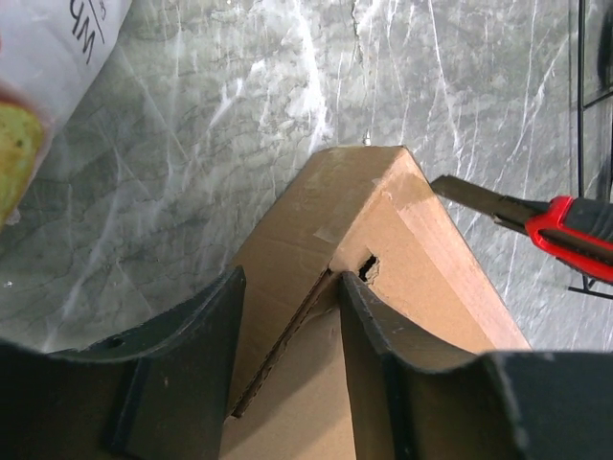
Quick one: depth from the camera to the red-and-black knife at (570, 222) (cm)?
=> 12.9
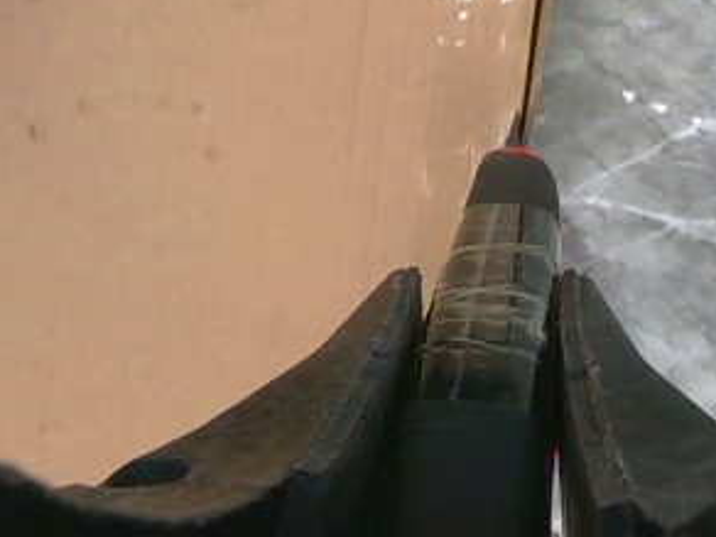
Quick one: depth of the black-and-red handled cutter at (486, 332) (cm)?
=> 12.6
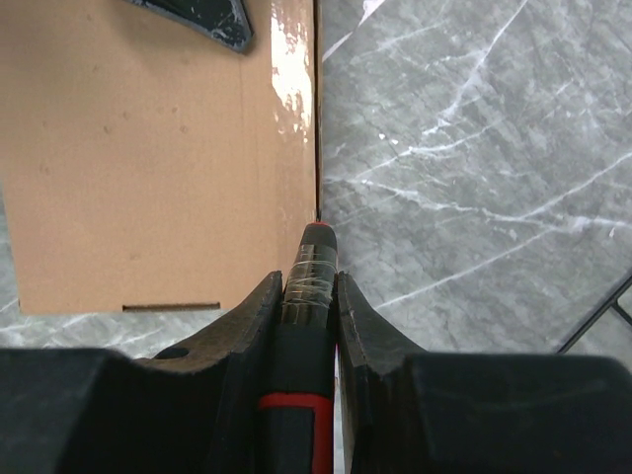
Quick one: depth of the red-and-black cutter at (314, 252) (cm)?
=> 15.4
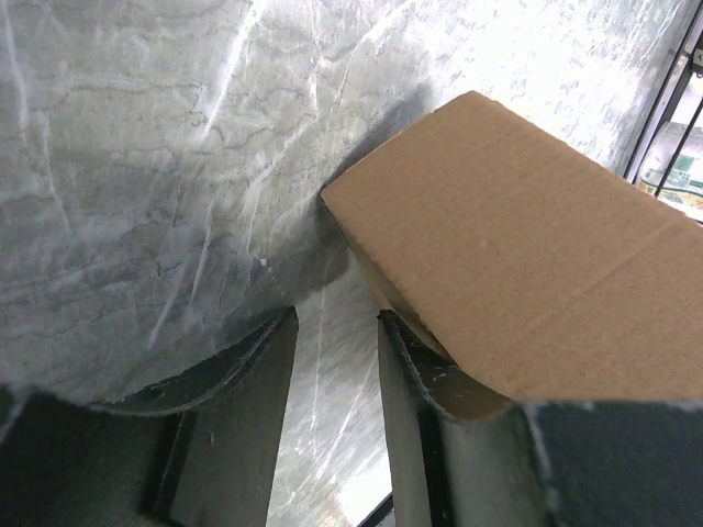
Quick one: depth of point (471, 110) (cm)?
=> 13.6
